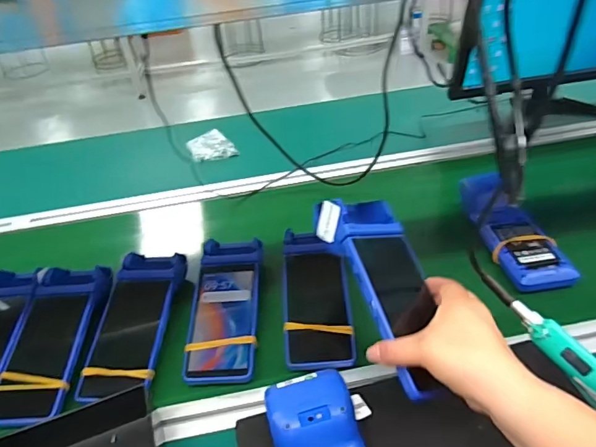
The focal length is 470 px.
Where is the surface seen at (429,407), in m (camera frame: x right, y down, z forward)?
(0.135, 0.189, 0.478)

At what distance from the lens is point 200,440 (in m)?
0.486

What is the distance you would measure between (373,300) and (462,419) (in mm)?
156

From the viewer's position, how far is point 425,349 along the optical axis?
381 mm

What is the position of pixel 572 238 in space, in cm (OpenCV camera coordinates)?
(84.0, 4.4, 142.8)

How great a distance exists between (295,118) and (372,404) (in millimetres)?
921

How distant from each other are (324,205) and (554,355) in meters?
0.261

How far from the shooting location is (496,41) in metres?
0.825

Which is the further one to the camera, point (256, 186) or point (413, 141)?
point (413, 141)

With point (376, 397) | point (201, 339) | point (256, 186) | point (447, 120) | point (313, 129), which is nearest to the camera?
point (376, 397)

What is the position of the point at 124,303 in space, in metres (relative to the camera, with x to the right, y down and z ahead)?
(-0.366, 0.169, 0.985)

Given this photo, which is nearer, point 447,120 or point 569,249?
point 447,120

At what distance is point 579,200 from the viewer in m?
1.387

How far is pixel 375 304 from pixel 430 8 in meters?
0.813

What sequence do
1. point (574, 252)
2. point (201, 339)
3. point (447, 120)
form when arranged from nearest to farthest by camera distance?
point (201, 339) < point (447, 120) < point (574, 252)

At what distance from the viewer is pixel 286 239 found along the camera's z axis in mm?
666

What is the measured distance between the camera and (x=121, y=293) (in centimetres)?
98.6

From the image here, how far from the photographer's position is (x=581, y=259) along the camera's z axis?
4.671ft

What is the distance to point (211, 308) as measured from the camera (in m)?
0.584

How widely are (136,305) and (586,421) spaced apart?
2.874ft

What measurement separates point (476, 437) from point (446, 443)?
0.096 feet

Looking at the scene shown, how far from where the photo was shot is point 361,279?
17.42 inches

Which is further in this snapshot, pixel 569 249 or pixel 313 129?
pixel 569 249
